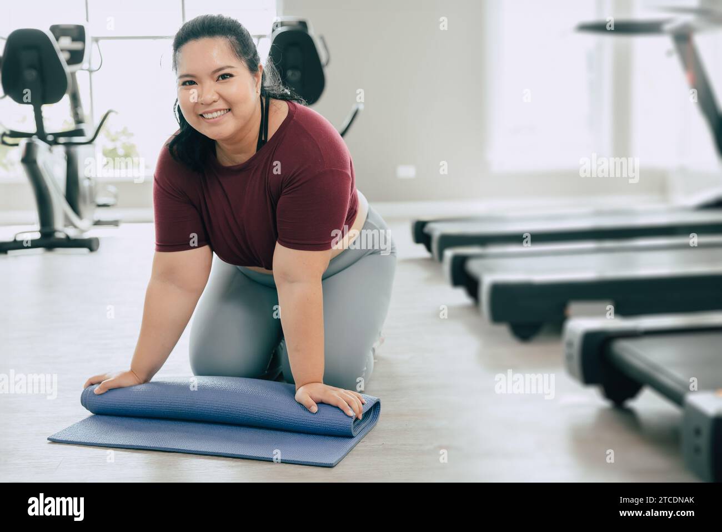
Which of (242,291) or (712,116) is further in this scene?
(712,116)

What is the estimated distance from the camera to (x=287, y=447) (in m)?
1.43

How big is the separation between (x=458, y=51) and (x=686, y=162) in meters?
2.31

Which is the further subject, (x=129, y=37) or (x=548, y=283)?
(x=129, y=37)

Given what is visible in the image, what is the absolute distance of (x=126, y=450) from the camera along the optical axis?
1.45m

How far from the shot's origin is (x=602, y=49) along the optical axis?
21.7 ft

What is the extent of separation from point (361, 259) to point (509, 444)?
61 cm

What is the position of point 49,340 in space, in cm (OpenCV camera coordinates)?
(-107, 26, 236)

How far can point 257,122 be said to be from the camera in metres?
1.48

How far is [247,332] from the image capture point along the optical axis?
1785 mm

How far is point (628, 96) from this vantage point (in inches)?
259

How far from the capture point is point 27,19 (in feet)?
20.3

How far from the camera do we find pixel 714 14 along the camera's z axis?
4.35 meters

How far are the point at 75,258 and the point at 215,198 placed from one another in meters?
2.92

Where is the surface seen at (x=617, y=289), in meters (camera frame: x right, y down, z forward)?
(0.87, 0.08, 2.33)

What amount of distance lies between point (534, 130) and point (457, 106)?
2.90ft

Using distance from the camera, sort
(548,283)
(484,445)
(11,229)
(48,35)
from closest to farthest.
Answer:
1. (484,445)
2. (548,283)
3. (48,35)
4. (11,229)

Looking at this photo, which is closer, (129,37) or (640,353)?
(640,353)

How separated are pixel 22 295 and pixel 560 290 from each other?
230 cm

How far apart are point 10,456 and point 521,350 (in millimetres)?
1456

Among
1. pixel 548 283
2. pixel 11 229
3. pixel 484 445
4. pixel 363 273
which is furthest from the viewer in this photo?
pixel 11 229

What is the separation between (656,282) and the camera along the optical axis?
2.34m

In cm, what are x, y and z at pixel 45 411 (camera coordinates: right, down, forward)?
(-78, 36, 171)
